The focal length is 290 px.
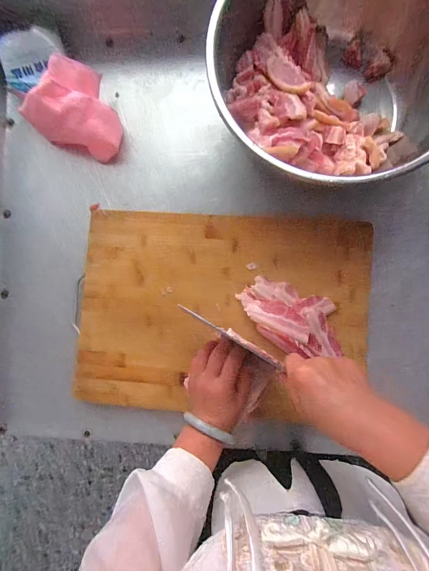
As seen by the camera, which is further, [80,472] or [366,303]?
[80,472]

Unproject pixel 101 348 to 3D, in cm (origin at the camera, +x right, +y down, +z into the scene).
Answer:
(-18.1, 10.2, 46.3)

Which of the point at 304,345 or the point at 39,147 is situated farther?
the point at 39,147

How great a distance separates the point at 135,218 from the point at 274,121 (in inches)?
9.75

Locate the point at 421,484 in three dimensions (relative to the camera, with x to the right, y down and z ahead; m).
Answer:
(0.164, 0.158, 0.230)

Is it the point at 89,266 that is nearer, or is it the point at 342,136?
the point at 342,136

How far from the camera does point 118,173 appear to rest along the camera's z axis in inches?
19.60

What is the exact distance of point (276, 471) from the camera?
1.236 feet

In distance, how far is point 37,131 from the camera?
1.630 feet

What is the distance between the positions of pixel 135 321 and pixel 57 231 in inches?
8.30

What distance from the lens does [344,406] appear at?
270mm

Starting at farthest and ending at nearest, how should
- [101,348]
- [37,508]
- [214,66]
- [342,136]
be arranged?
1. [37,508]
2. [101,348]
3. [342,136]
4. [214,66]

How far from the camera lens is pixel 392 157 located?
459 millimetres

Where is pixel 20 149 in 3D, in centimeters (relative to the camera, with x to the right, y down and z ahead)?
(-33.4, -23.6, 50.0)

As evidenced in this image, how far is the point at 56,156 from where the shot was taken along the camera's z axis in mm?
500

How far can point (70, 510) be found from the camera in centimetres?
120.8

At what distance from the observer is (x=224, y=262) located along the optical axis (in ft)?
1.48

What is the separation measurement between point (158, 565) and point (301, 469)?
201mm

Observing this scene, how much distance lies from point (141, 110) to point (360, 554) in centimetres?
60.9

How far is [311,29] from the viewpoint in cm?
42.2

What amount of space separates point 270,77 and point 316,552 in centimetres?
53.5

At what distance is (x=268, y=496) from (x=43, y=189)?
0.57m

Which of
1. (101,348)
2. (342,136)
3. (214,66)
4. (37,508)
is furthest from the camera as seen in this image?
(37,508)
